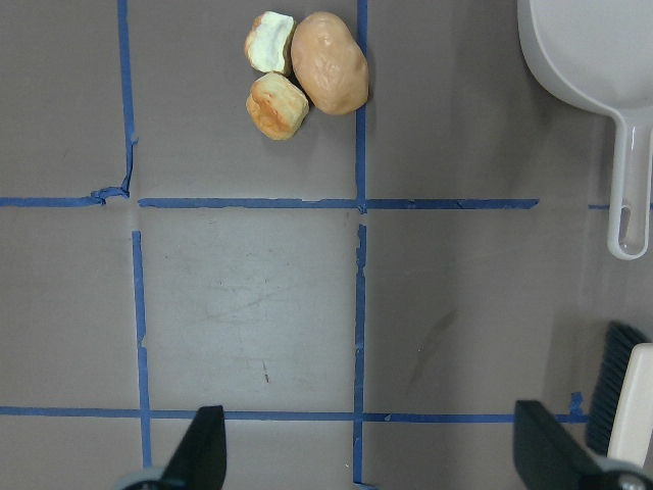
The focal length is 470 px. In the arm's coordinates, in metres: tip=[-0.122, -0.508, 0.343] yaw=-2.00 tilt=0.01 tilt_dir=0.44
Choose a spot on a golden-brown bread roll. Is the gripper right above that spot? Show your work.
Golden-brown bread roll: pixel (330, 61)
Spot straight below the gripper: (346, 267)
Error right in the image ≈ -0.011 m
Error up in the image ≈ 0.193 m
Image right, in the arm's axes = (cos(yaw), sin(yaw)) = (cos(-2.00), sin(-2.00)) = (-0.416, -0.909)
Image up, in the arm's axes = (-sin(yaw), cos(yaw)) = (0.909, -0.416)
Move = error right × image right + error up × image up = -0.011 × (-0.416, -0.909) + 0.193 × (0.909, -0.416) = (0.180, -0.070) m
Goal = tip + move = (-0.122, -0.508) + (0.180, -0.070) = (0.058, -0.578) m
Length of the move = √(0.180² + (-0.070)²) = 0.193 m
Lined up (within 0.02 m)? 0.193 ≥ 0.02, so no
